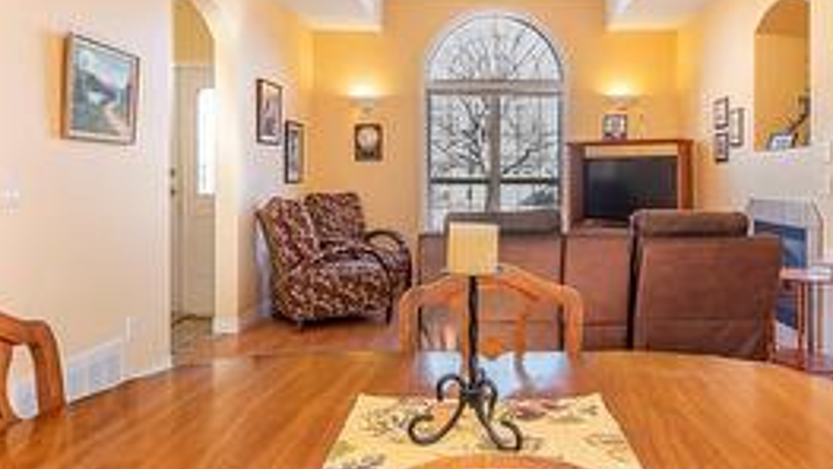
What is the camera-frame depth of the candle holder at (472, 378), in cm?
129.5
